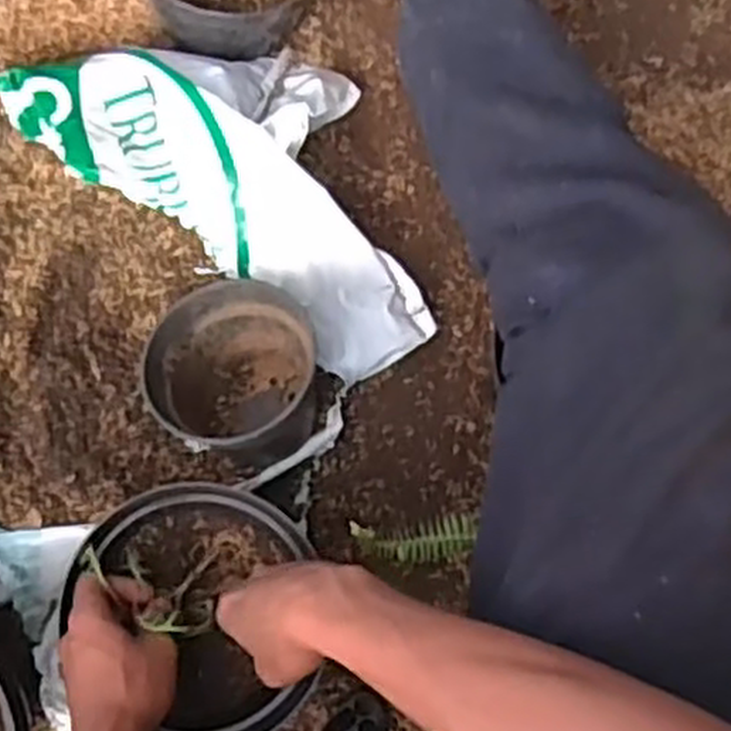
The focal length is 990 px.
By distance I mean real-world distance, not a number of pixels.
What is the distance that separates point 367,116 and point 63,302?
0.297 meters

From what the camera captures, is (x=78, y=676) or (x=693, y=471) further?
(x=78, y=676)

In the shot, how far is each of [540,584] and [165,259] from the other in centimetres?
40.5

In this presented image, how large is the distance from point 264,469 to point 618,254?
32.4 centimetres

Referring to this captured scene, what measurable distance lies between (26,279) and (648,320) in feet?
1.491

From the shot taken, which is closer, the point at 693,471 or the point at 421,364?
the point at 693,471

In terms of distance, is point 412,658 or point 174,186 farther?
point 174,186

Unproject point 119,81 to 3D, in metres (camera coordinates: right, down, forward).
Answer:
(-0.187, -0.215, 0.751)

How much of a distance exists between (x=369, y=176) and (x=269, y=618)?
16.47 inches

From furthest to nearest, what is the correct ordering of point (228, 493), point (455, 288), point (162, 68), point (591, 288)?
point (455, 288) → point (162, 68) → point (228, 493) → point (591, 288)

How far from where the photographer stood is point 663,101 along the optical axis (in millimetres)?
865

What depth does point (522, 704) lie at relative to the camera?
0.425 meters

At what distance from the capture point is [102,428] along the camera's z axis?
2.392 feet

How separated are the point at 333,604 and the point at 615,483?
156 mm

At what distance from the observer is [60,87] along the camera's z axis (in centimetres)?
74.8

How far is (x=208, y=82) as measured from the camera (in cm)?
75.1

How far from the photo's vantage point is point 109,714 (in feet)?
1.746

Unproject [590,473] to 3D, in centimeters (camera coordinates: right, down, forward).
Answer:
(11.1, 5.4, 49.8)

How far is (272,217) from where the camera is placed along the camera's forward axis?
0.728 m

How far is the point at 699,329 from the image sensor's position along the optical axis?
506 mm

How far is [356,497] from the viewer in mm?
787

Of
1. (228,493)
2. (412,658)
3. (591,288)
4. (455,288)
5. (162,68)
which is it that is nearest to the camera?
(412,658)

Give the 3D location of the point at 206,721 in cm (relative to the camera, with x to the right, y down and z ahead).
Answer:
(-11.2, 24.9, 67.8)
